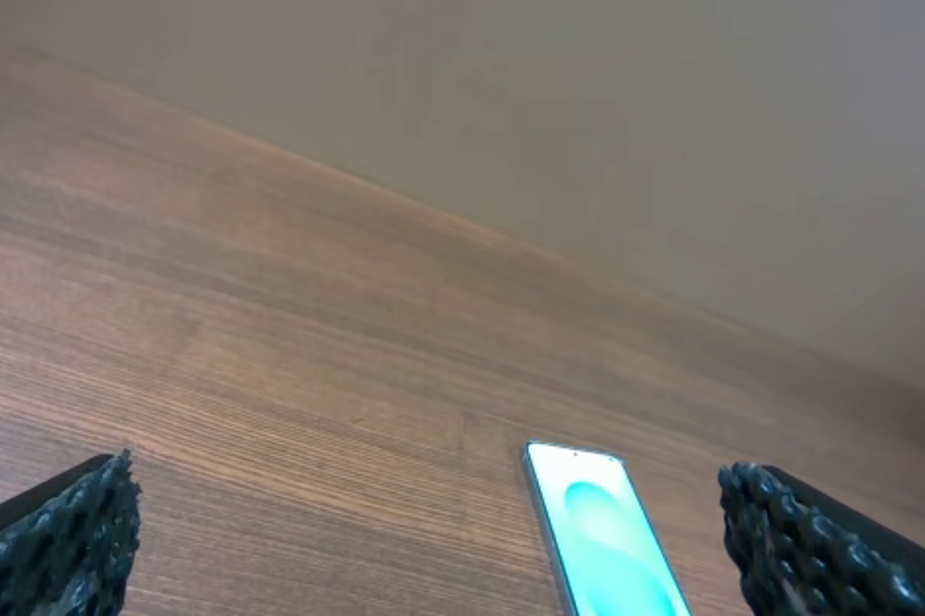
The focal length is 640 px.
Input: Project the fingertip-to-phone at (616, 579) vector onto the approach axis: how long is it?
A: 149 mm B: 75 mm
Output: A
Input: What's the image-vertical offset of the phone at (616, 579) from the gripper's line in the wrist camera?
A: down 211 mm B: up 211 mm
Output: A
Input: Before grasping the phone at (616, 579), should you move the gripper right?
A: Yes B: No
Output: A
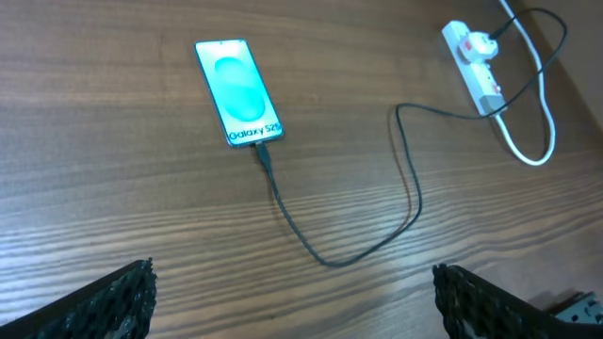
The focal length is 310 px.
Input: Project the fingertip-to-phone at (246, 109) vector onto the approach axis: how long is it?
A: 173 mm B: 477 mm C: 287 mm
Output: C
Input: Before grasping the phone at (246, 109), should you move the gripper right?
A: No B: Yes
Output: A
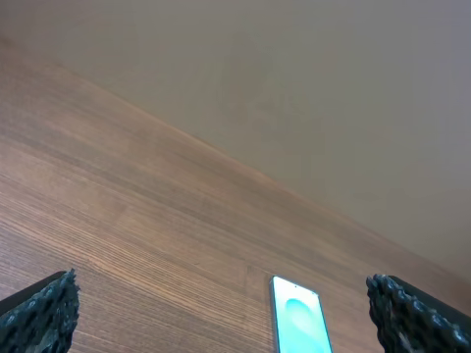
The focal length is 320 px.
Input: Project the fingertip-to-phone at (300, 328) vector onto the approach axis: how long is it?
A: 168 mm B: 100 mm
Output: A
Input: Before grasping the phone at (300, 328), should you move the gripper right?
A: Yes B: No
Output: A
